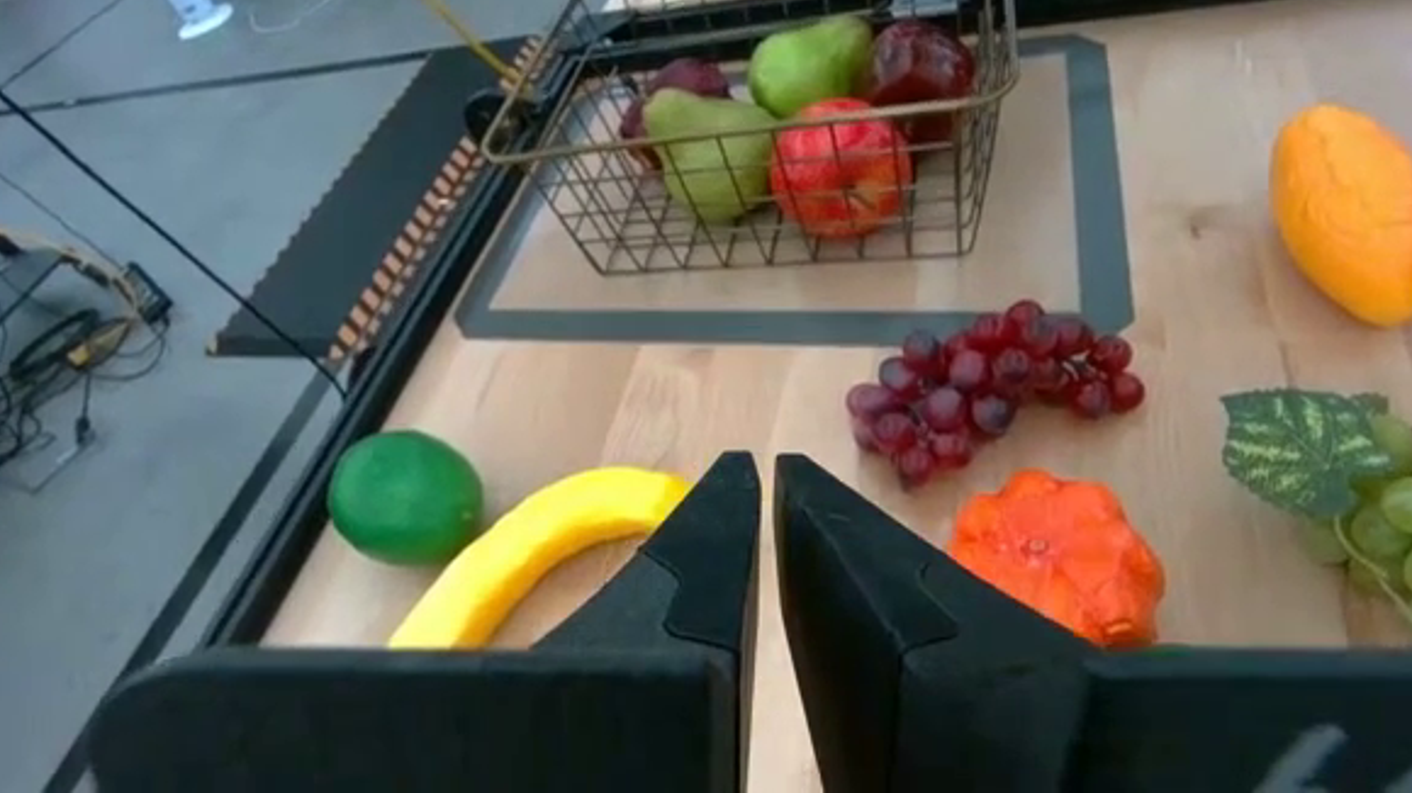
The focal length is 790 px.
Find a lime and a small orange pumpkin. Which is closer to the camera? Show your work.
Lime: at (405, 490), depth ≈ 38.1 cm
Small orange pumpkin: at (1043, 538), depth ≈ 28.2 cm
Comparison: 28.2 < 38.1
Answer: small orange pumpkin
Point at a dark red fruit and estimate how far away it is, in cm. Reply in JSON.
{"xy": [1108, 356], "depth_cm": 36.0}
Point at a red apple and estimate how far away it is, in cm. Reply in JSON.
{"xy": [848, 195], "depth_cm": 43.5}
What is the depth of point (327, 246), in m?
2.276
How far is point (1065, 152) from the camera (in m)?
0.485
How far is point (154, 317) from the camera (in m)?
2.274
